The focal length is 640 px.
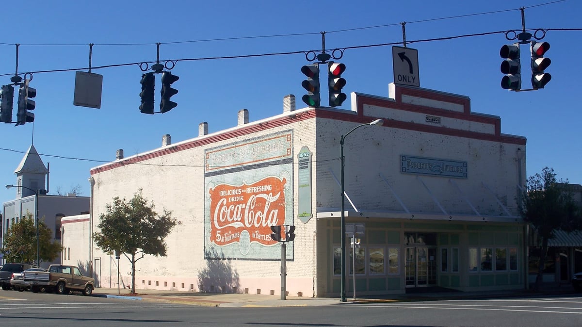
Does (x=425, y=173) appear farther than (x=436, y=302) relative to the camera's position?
Yes

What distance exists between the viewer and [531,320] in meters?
15.7

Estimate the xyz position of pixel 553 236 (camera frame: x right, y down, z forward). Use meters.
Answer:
(13.52, 3.73, 32.69)

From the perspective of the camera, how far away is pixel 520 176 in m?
34.6

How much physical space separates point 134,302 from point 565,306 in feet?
57.7

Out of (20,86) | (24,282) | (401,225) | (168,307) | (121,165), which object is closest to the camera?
(20,86)

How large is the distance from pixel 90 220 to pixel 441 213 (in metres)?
28.6

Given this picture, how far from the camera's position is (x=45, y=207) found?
61.3 metres

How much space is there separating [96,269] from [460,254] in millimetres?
27711

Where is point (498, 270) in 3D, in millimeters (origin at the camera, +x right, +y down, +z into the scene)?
(10680, 5509, 32719)

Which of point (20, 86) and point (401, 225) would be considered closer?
point (20, 86)

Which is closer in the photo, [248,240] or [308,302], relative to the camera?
[308,302]

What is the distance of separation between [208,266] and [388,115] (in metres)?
12.4

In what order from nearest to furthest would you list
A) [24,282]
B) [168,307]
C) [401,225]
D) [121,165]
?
[168,307] < [401,225] < [24,282] < [121,165]

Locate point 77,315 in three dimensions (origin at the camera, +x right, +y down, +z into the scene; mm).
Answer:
(-6450, 4586, 19219)

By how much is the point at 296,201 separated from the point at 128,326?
13.8 meters

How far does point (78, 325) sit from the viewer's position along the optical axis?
15.6 m

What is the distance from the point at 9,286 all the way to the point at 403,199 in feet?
83.9

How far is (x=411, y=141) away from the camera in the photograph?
30.3 m

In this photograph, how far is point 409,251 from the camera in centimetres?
3052

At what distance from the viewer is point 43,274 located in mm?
34156

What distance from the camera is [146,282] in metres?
39.9

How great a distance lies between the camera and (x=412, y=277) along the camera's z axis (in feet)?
101
